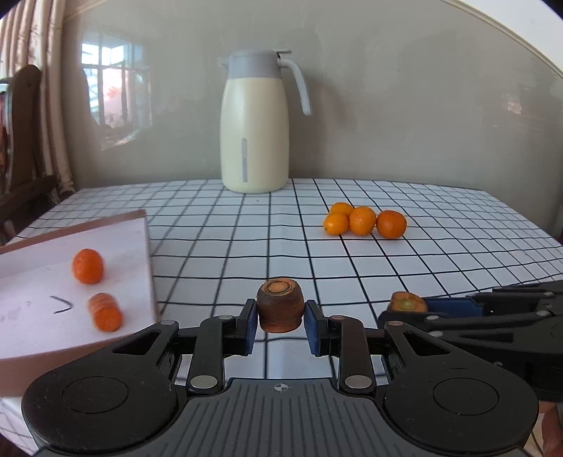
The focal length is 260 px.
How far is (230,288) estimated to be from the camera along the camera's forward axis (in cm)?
24.7

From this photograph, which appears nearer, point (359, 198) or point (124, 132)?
point (359, 198)

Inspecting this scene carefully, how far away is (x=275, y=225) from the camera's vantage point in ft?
1.203

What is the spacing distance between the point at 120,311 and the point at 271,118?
0.381m

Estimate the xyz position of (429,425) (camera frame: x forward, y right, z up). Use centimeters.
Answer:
(4.0, 3.2, -4.0)

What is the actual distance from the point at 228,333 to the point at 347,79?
1.933ft

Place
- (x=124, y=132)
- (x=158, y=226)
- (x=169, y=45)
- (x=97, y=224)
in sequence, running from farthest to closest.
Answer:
(x=124, y=132), (x=169, y=45), (x=158, y=226), (x=97, y=224)

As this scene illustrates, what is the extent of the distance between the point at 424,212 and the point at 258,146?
0.319 meters

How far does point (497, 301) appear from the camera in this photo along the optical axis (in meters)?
0.124

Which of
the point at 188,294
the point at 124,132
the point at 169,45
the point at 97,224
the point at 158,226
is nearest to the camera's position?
the point at 188,294

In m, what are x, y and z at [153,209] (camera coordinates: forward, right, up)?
(0.416, -0.222, 0.057)

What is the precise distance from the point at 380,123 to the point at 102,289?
24.43 inches

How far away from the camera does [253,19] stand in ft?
1.386

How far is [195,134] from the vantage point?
21.57 inches

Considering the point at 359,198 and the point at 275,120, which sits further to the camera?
the point at 359,198

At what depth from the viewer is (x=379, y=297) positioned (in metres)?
0.236

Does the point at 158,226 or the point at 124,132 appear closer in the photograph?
the point at 158,226

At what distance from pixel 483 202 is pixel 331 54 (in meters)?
0.495

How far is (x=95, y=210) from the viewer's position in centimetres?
41.9

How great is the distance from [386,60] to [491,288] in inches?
20.92

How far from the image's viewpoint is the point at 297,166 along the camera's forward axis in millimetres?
589

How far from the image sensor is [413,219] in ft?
1.301

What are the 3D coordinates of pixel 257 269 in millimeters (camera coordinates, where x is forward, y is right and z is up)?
(274, -25, -29)
